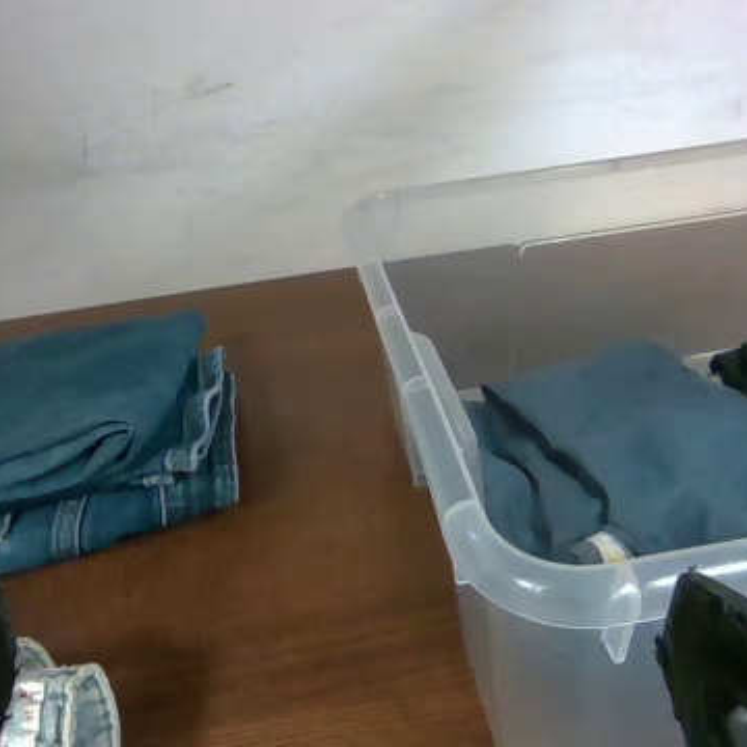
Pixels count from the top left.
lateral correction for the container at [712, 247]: right
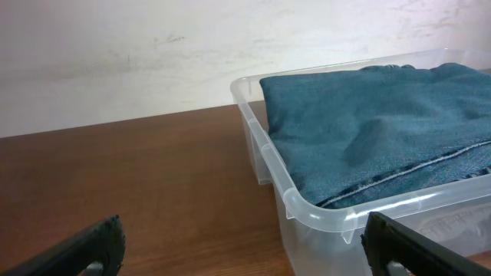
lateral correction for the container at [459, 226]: right
